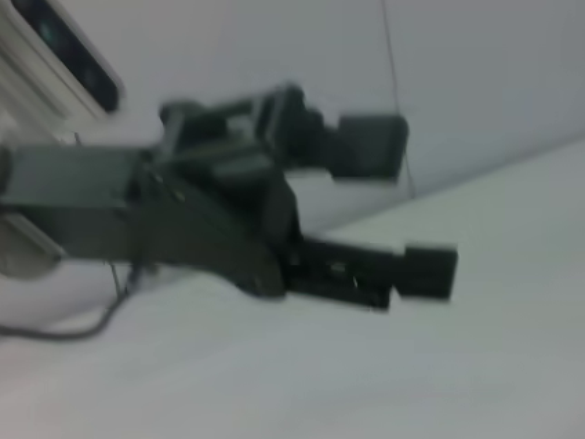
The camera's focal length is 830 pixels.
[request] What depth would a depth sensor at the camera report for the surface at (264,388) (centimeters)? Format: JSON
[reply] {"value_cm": 57.9}
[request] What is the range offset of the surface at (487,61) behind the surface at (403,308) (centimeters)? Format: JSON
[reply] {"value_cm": 40.5}
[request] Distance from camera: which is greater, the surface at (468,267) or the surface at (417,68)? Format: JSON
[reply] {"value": "surface at (417,68)"}
